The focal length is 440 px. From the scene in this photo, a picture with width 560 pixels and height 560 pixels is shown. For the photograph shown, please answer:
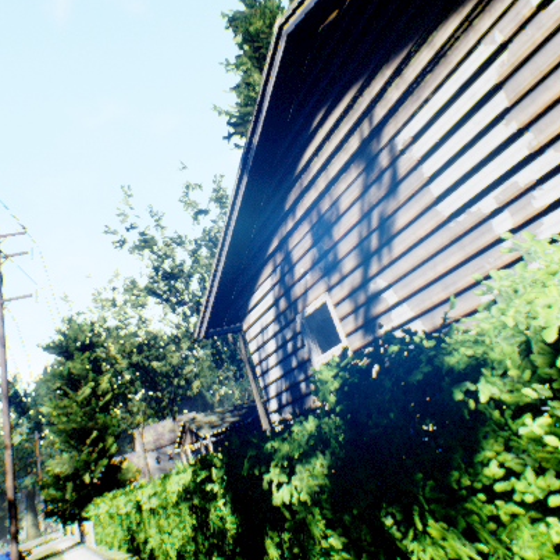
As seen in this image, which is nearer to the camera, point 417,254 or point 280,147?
point 417,254

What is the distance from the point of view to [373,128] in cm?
527

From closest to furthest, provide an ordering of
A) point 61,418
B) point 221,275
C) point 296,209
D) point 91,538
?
point 296,209, point 221,275, point 91,538, point 61,418

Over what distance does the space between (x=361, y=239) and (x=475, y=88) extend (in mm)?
2272

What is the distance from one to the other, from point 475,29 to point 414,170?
147 cm

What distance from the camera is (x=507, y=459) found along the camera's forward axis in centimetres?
245

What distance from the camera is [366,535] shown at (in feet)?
12.3

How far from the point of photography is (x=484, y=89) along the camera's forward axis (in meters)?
3.99

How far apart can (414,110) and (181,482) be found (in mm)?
7513

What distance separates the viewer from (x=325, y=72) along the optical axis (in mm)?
5849

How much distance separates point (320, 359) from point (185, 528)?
5.16m

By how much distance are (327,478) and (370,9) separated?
16.4ft

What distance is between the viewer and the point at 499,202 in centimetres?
407

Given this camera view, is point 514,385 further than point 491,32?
No

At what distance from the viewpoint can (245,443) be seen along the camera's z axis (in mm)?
5117

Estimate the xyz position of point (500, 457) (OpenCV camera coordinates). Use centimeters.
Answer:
(117, 92, 253)

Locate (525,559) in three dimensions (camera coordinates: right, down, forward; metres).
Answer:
(1.23, 1.38, 2.46)

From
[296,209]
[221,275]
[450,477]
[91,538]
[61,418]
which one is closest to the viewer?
[450,477]

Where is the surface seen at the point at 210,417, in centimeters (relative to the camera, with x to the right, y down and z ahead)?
(-696, 1335, 4609)

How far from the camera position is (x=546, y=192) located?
3707 mm

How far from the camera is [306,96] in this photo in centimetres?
630

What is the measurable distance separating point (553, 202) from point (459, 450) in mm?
2267

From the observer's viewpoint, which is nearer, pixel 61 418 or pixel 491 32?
pixel 491 32
